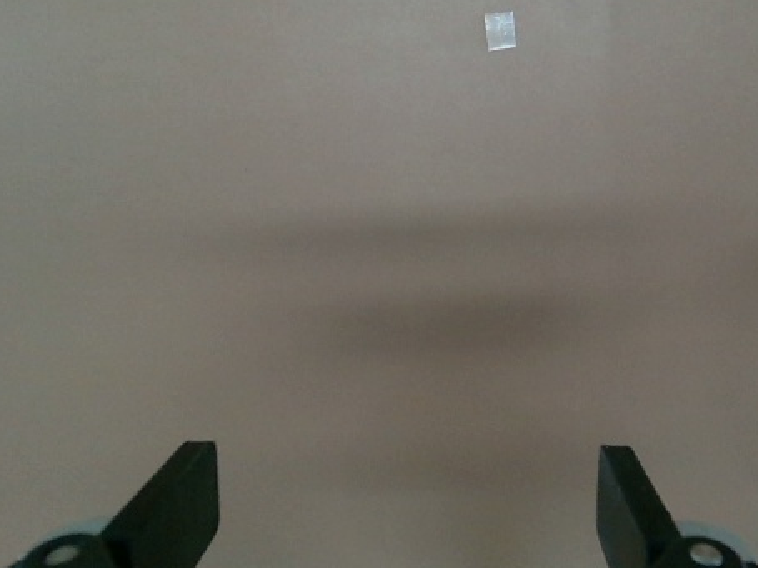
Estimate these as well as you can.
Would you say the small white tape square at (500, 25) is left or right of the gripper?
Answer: right
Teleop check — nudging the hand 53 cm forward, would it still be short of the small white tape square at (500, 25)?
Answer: no
